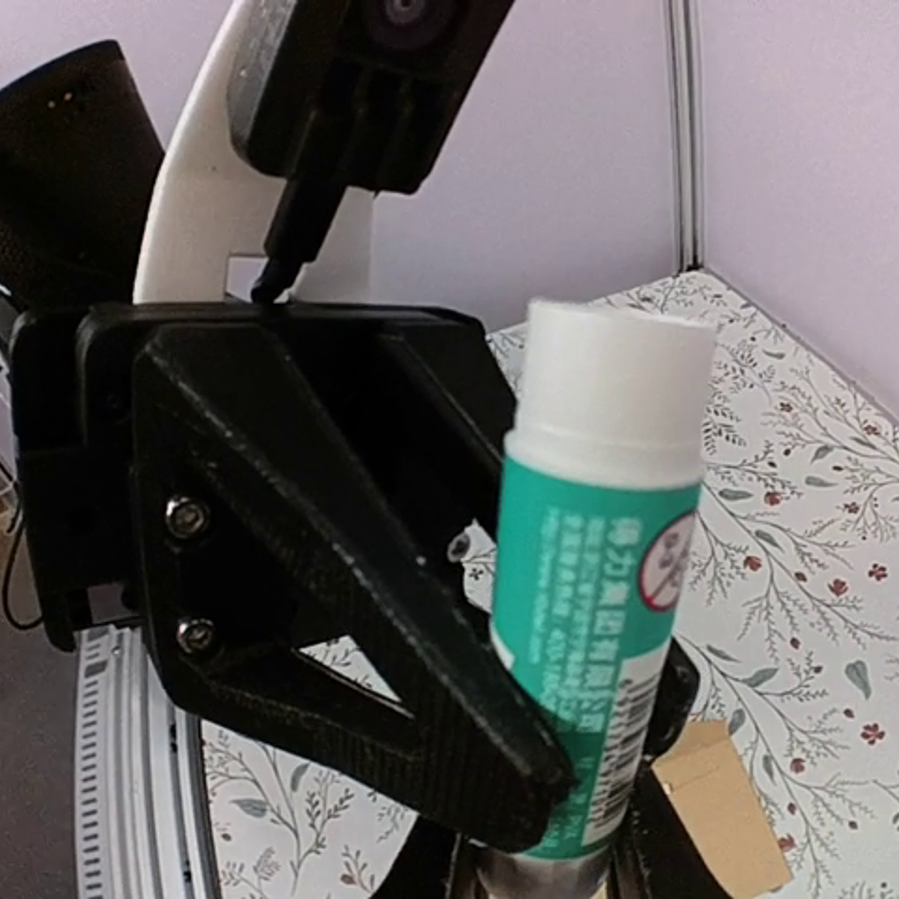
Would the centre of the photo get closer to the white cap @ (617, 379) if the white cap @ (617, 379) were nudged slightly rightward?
no
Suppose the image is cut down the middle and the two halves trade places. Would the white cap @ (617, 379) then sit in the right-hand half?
no
